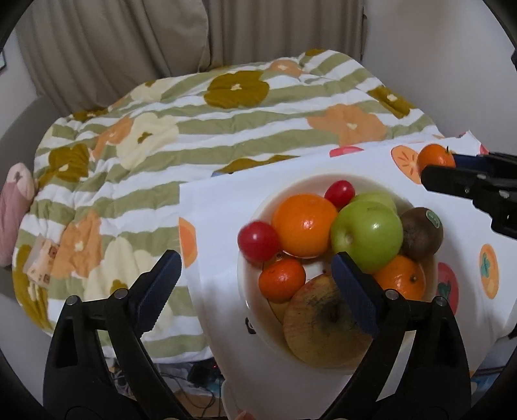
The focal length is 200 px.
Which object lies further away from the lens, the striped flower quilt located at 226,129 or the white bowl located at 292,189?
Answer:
striped flower quilt
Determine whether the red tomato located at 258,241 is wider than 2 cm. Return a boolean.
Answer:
True
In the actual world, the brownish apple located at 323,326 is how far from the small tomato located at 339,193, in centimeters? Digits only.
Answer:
12.9
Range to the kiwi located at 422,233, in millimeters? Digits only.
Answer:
115
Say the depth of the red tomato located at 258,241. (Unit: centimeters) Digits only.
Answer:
14.2
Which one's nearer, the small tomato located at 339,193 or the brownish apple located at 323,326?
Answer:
brownish apple
